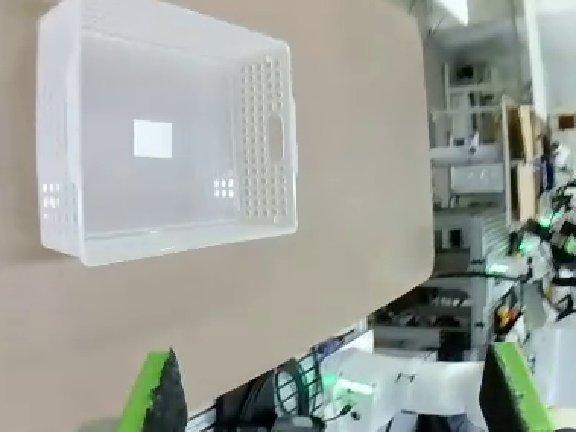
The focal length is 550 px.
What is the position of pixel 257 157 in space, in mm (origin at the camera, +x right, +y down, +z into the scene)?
(-35, -66, 622)

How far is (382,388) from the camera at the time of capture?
1.07 meters

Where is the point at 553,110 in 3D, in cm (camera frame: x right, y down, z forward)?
(221.5, -87.1, 417.2)

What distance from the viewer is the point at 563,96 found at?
412.5 centimetres

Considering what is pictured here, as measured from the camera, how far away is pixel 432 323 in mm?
2740

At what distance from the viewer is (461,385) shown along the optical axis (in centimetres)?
100.4

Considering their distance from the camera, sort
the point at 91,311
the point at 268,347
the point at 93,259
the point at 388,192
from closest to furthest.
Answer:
the point at 93,259 → the point at 91,311 → the point at 268,347 → the point at 388,192

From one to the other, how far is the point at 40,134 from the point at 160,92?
15.3cm

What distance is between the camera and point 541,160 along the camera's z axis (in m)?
2.64

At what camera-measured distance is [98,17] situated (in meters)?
0.43

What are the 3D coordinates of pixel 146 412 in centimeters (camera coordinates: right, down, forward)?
(-3.2, 4.4, 11.6)

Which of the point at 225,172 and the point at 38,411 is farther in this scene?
the point at 225,172

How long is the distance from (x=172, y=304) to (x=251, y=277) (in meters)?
0.13

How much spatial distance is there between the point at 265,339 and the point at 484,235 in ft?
6.59

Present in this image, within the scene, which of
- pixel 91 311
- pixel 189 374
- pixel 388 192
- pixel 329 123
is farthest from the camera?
pixel 388 192

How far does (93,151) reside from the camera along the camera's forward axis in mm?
467

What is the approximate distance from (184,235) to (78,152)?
0.557 feet

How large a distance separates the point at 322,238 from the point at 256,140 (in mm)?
227

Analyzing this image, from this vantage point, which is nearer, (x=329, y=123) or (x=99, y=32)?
(x=99, y=32)

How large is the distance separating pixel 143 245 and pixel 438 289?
2525 mm

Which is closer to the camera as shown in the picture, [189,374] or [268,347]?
[189,374]

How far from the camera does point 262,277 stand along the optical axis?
26.35 inches

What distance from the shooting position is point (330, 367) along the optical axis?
1088mm
